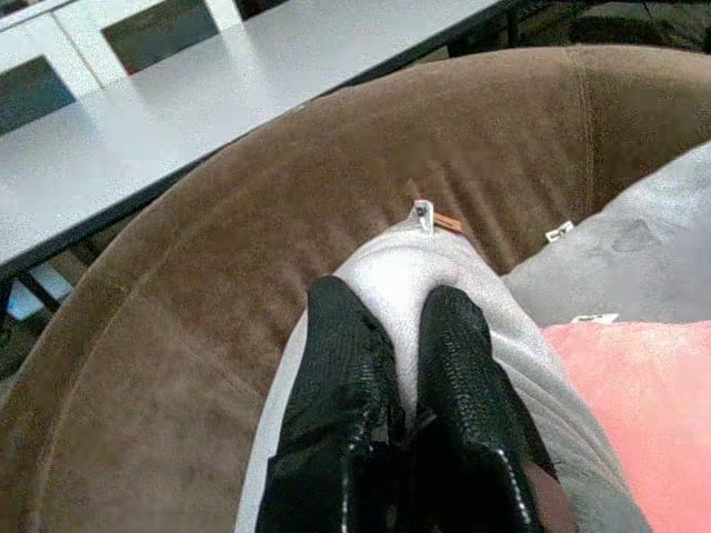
**Compared with point (173,432), is point (249,179) closer to the camera? Answer yes or no.**
no

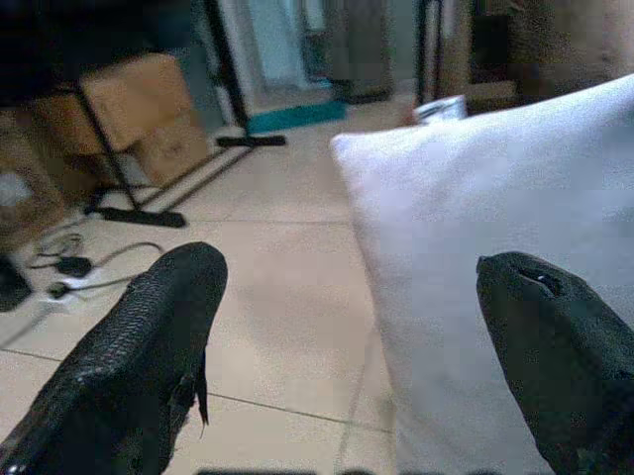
**Compared with point (392,255), is point (527,24) closer to the camera? Answer yes or no.**
no

